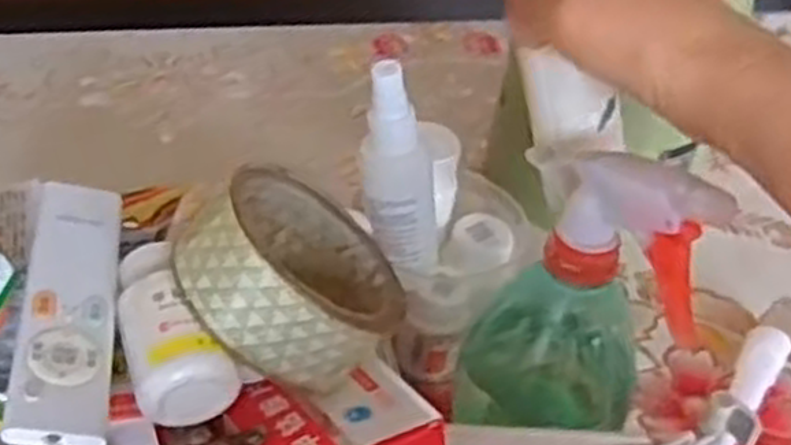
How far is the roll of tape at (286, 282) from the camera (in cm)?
42.5
